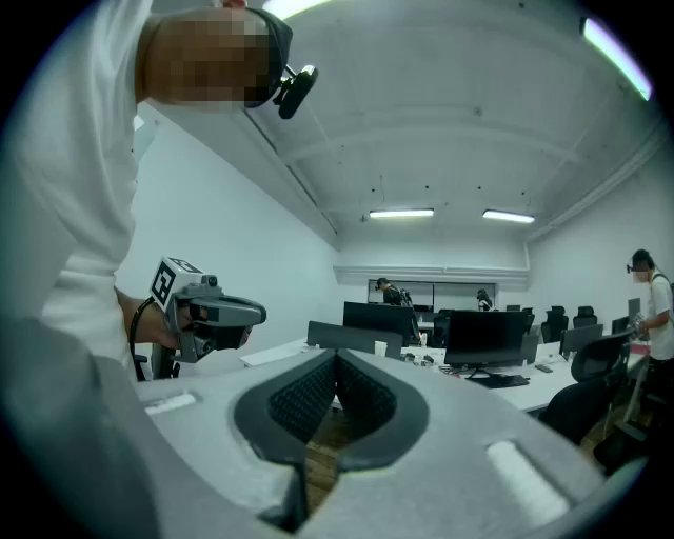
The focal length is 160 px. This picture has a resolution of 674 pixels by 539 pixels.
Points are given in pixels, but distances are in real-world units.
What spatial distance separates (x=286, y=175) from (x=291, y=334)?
266.9 centimetres

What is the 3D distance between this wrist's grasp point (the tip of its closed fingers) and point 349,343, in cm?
129.8

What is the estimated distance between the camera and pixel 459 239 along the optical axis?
358.6 centimetres

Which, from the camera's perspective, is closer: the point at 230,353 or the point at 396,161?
the point at 230,353

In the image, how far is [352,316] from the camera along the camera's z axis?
144.1 cm

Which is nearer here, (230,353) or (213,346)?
(213,346)

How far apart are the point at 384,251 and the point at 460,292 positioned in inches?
93.68

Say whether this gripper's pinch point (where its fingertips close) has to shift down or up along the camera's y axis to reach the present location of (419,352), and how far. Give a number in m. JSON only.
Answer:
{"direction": "down", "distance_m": 0.806}

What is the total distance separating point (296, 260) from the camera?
2.707m

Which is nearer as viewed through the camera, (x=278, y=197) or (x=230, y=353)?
(x=230, y=353)

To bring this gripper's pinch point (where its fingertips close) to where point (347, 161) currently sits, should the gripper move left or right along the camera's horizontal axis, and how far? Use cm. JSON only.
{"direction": "right", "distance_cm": 14.5}

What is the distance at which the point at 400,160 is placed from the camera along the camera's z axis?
7.488 feet

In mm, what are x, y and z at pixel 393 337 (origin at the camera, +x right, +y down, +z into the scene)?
(429, 545, 1162)

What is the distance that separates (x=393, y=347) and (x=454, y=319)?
0.511m

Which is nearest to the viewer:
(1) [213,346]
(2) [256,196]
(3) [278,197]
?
(1) [213,346]

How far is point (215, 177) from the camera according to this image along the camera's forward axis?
127.7cm

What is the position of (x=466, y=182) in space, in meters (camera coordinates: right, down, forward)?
(2.432, -1.650, 2.343)

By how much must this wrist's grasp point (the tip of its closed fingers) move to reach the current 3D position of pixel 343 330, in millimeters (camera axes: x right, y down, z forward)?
(48, 472, 1195)

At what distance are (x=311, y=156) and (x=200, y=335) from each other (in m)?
3.044

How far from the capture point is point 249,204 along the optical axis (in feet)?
5.761

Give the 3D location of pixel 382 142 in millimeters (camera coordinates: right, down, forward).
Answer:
(671, -1936, 2018)

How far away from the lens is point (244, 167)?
1.661 metres

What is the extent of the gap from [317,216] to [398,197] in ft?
6.190

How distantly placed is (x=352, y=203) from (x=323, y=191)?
2.261ft

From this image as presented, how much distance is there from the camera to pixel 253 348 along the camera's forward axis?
66.58 inches

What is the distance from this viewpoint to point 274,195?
2.224 meters

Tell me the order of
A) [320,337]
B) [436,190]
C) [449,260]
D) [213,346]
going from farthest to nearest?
[449,260]
[436,190]
[320,337]
[213,346]
